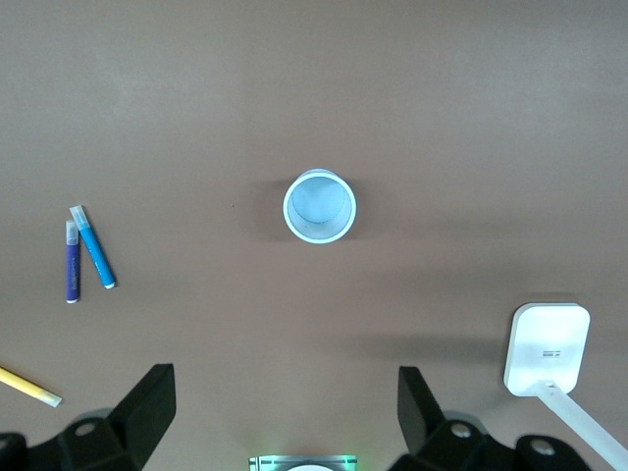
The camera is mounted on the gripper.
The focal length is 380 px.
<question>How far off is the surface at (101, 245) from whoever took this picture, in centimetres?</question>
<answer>approx. 57.1 cm</answer>
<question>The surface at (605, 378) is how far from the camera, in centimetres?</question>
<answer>approx. 64.8 cm</answer>
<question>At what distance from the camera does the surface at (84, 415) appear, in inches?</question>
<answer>approx. 25.6 in</answer>
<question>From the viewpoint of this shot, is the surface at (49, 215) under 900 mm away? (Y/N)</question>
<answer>Y</answer>
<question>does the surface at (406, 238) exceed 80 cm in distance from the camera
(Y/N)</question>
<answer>N</answer>
